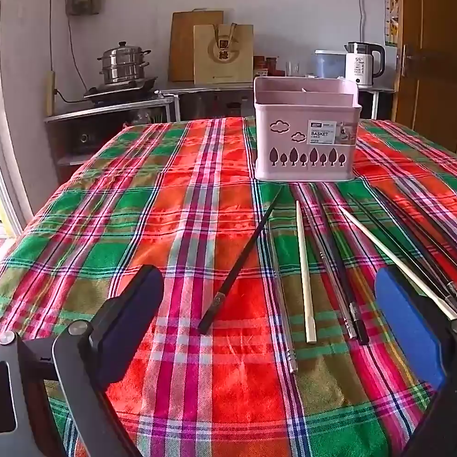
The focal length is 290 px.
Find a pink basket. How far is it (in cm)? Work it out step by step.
Pixel: (306, 119)
Edge pixels: (256, 129), (356, 129)
Size in pixels = 356 - 256 = 100 px
Physical size ≈ 13.7 cm
Distance = focal length · physical size / size in pixels = 290 · 13.7 / 100 = 39.7 cm
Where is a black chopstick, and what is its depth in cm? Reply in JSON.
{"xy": [205, 322], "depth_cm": 18.9}
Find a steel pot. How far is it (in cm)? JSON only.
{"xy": [125, 62], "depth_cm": 122.2}
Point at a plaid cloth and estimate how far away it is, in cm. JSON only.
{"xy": [169, 196], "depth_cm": 35.4}
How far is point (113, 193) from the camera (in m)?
0.360
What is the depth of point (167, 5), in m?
1.383
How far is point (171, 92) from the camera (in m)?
1.200
